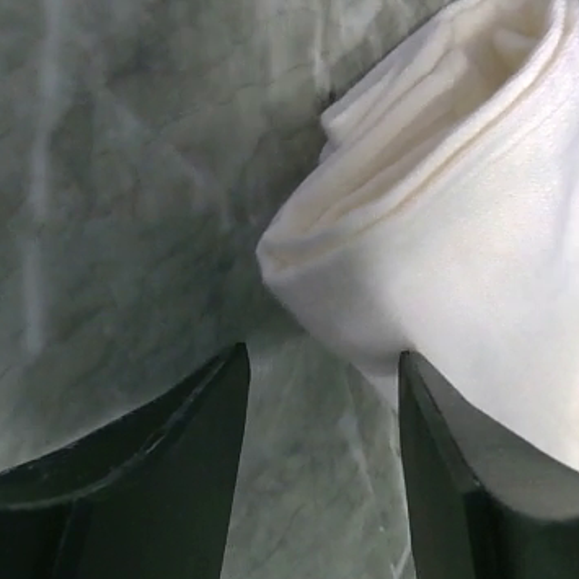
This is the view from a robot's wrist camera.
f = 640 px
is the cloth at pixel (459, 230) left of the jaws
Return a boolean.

false

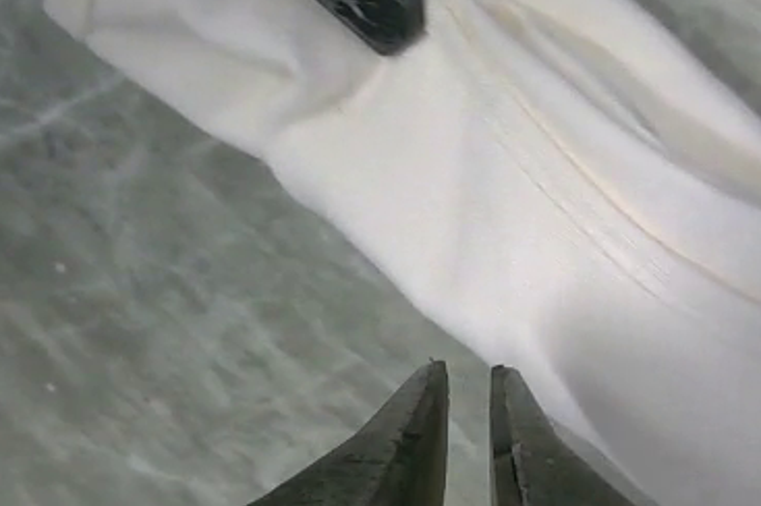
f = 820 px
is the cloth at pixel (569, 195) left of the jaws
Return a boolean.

false

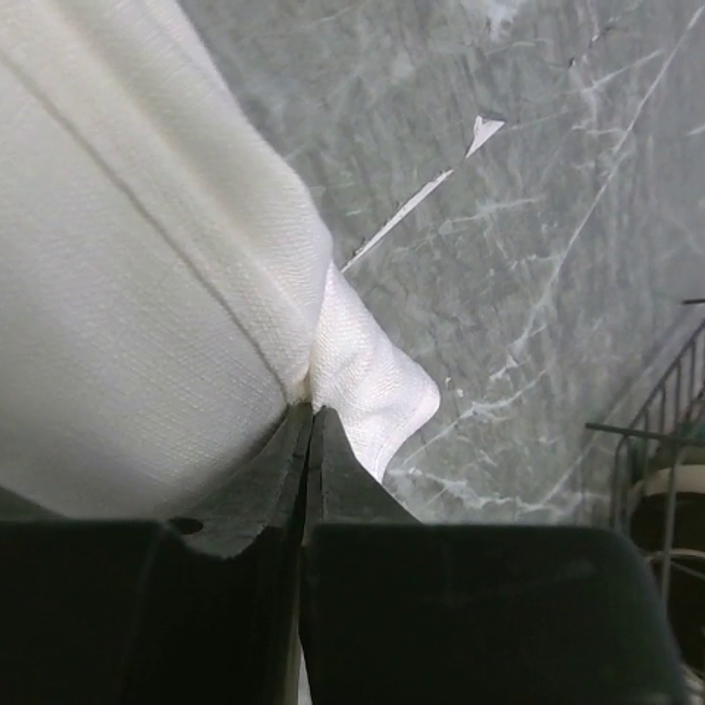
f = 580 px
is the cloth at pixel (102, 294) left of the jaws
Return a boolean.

true

